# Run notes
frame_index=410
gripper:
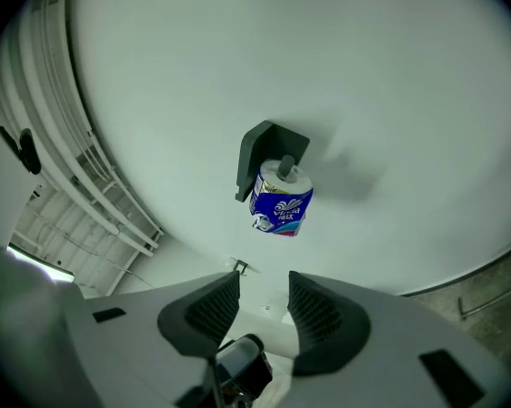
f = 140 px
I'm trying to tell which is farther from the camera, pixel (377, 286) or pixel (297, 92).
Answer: pixel (377, 286)
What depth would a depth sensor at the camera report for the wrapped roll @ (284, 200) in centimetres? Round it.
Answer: 21
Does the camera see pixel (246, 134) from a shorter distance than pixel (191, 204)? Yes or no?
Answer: yes
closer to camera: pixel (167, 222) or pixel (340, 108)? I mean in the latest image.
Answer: pixel (340, 108)
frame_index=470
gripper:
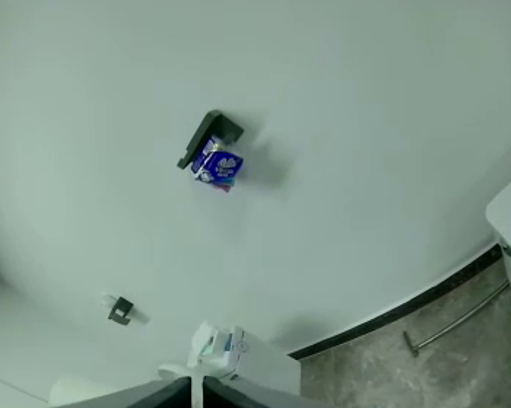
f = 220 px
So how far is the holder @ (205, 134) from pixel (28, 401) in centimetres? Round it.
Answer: 246
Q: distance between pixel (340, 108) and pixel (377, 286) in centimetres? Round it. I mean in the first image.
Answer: 88
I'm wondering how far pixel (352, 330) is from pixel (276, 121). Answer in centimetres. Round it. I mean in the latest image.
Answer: 97
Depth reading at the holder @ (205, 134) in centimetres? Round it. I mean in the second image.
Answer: 57
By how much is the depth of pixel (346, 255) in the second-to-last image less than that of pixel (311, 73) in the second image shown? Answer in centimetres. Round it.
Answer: 12
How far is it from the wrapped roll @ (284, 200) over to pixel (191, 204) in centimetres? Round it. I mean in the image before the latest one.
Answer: 66
